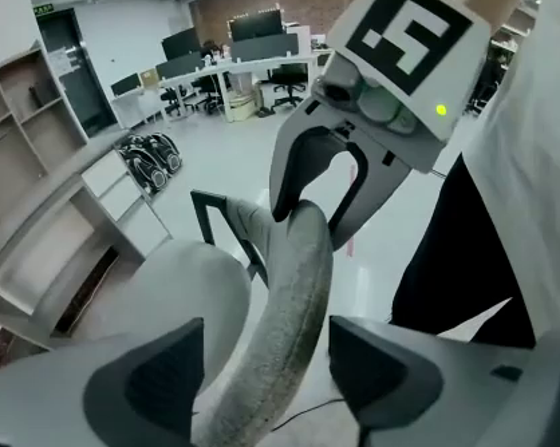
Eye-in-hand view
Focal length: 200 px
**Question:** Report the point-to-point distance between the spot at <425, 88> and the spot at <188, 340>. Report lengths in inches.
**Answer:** 6.2

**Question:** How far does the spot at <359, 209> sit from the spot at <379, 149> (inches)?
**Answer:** 1.8

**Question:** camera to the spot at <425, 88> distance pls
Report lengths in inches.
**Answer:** 3.2

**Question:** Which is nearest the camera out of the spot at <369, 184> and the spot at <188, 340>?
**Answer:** spot at <188, 340>

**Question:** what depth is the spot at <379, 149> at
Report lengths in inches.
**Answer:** 5.3

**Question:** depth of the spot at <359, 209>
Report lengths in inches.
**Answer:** 5.9

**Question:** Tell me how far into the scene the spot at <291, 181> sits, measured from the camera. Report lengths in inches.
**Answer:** 7.0

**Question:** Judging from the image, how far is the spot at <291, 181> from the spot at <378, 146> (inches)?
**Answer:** 3.0

